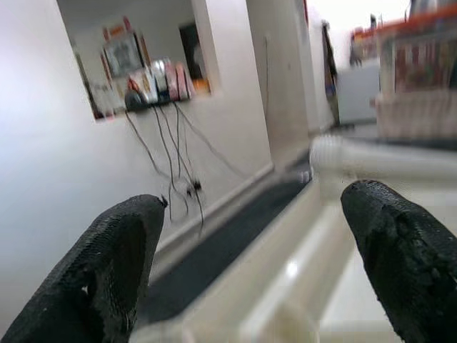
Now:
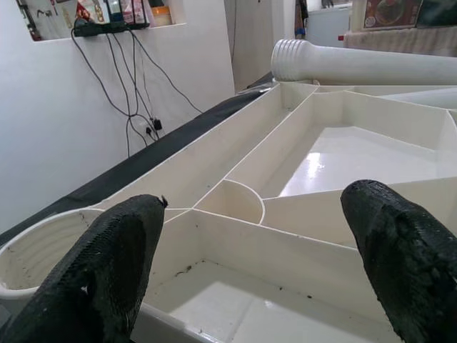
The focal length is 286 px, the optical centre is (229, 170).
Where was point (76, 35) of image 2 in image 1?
[128, 110]
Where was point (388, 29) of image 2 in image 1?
[420, 95]
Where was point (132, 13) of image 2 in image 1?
[176, 89]
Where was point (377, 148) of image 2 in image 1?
hidden
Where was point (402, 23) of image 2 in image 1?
[434, 87]
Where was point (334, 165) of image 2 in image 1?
hidden
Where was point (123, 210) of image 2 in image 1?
on the gripper
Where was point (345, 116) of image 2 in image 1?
hidden
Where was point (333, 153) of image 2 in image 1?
hidden
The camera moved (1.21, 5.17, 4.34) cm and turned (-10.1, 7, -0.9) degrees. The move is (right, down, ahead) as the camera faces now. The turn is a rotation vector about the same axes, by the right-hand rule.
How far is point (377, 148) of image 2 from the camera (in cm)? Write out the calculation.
In image 1: hidden, so can't triangulate
Depth by eye ≈ 22.9 cm
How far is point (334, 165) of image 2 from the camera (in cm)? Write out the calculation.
In image 1: hidden, so can't triangulate
Depth by eye ≈ 21.5 cm
